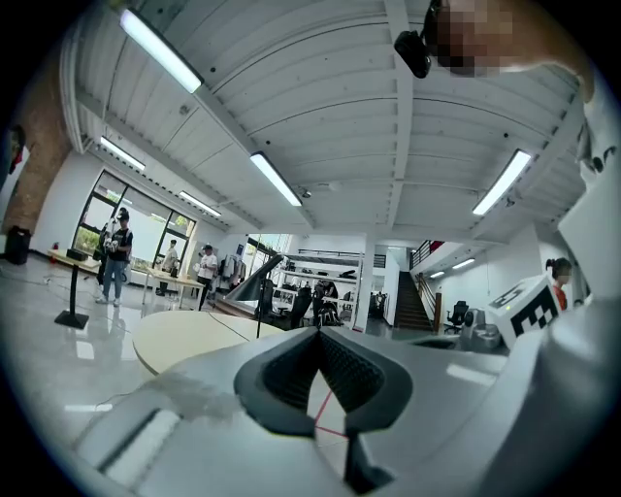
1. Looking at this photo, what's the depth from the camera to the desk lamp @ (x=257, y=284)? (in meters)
I'd say 0.58 meters.
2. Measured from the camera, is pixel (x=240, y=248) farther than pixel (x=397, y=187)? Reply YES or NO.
YES
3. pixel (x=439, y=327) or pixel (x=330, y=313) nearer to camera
Pixel (x=330, y=313) is nearer the lens.
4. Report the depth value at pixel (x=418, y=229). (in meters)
About 2.61 meters.
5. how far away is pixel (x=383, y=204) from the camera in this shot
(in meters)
2.30 meters or so.
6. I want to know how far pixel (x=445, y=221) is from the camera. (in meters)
Pixel (x=445, y=221) sits about 2.24 meters away.
